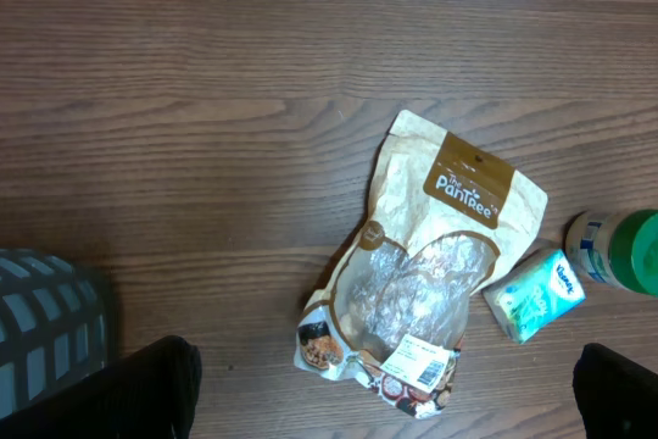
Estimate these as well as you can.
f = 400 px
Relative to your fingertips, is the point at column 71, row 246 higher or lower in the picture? higher
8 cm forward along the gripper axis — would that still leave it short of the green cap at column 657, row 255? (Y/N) Y
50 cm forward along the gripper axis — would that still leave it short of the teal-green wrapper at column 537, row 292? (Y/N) N
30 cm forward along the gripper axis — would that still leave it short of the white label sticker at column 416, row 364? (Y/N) N
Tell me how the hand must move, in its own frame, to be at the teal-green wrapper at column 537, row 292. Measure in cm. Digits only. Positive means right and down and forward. [12.9, 12.8, 20.1]
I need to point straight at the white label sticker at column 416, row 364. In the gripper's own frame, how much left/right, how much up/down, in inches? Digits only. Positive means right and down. [1.0, 6.4]
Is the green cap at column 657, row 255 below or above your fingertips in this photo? above
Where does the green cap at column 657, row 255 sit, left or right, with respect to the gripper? right
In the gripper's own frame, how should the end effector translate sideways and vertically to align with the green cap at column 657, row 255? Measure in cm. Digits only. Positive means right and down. [20.0, 7.7]
